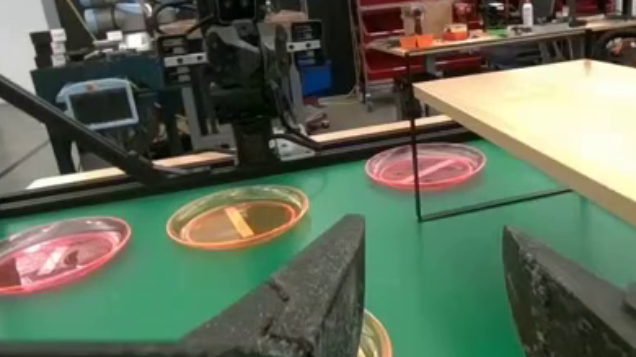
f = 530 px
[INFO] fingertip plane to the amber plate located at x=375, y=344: 19.3 centimeters
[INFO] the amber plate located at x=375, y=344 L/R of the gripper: left
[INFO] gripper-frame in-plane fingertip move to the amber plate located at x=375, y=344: left 1.1 centimeters, down 20.0 centimeters
